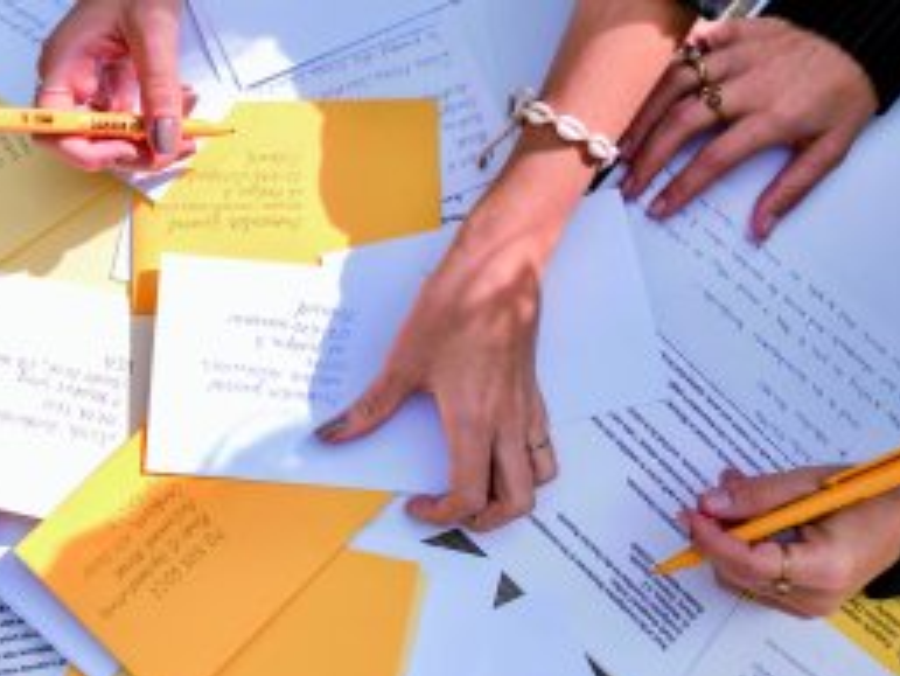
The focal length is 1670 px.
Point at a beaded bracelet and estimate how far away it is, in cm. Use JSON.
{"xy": [558, 124], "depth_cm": 75.1}
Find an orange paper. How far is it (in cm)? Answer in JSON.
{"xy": [187, 562], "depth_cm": 74.3}
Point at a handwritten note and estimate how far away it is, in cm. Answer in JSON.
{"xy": [344, 338], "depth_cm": 75.7}
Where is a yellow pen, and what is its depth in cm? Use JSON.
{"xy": [828, 499], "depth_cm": 72.1}
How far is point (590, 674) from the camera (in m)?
0.74
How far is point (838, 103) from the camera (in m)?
0.76
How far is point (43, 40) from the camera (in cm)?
79.2
